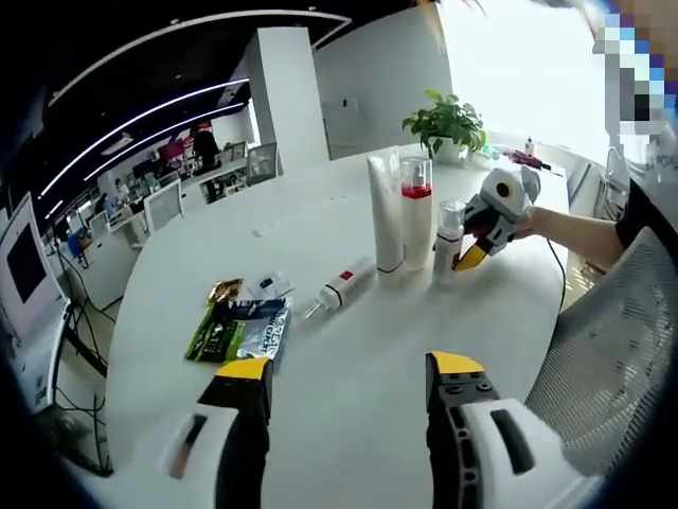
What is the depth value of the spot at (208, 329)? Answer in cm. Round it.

Roughly 28 cm.

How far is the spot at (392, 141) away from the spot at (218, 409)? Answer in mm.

Roughly 3197 mm.

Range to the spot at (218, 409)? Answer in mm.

Roughly 55 mm.

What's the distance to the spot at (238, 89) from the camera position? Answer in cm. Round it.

Roughly 394 cm.

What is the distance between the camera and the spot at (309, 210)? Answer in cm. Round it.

Roughly 59 cm.

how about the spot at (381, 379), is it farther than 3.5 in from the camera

Yep.

